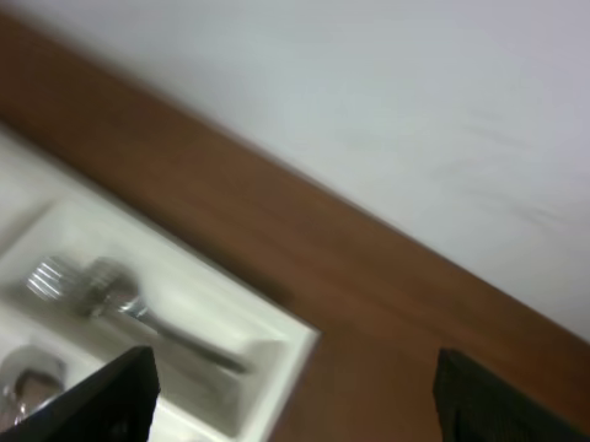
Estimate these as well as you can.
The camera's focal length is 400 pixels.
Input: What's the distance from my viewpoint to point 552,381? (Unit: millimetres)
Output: approx. 509 millimetres
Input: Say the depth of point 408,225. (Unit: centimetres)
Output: approx. 51.6 centimetres
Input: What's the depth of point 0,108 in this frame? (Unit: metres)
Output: approx. 0.426 metres
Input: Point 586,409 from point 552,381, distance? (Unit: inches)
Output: approx. 2.2 inches
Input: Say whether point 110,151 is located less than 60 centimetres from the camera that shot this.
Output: yes
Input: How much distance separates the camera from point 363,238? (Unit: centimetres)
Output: approx. 50.9 centimetres
